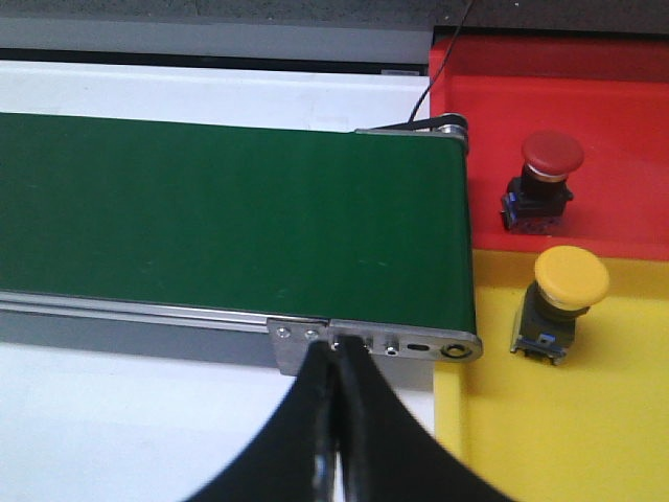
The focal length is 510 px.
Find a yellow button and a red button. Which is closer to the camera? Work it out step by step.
Yellow button: at (572, 277), depth: about 27.5 cm
Red button: at (551, 152), depth: about 33.2 cm
Compare the depths: 27.5 < 33.2
Closer to the camera: yellow button
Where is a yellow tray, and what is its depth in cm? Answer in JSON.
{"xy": [575, 431], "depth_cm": 30.1}
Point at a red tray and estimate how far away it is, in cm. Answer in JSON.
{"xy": [596, 89], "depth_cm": 48.9}
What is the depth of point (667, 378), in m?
0.318
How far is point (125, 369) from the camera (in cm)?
33.8
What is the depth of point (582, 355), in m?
0.329
